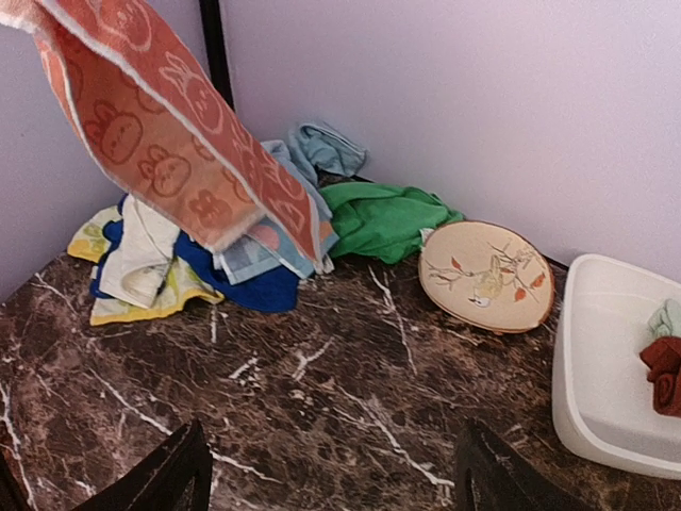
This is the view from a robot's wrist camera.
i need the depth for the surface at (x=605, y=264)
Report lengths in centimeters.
Roughly 39.7 centimeters.

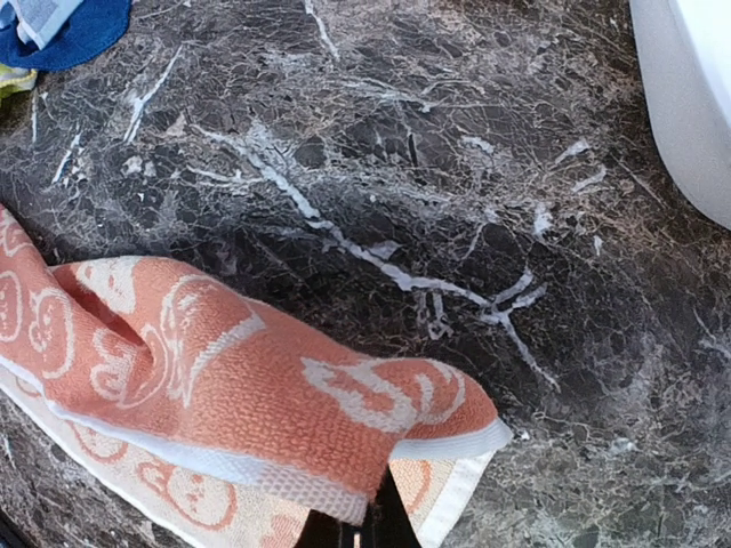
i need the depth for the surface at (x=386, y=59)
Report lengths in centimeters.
Roughly 18.2 centimeters.

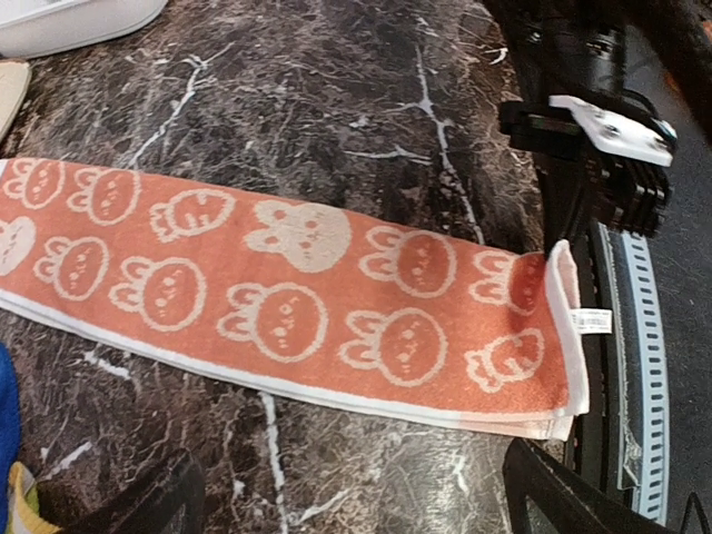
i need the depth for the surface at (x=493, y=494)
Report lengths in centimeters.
Roughly 20.7 centimeters.

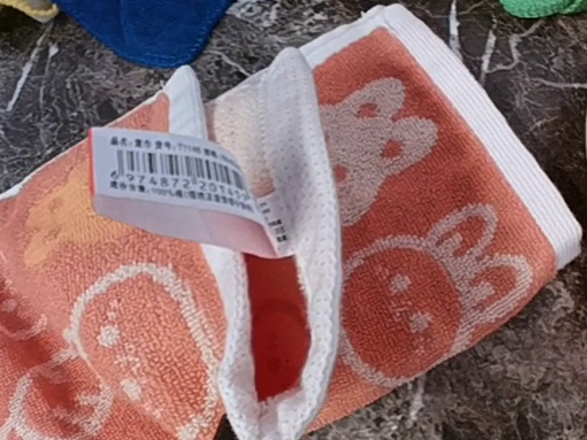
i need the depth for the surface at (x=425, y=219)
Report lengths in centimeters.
Roughly 13.6 centimeters.

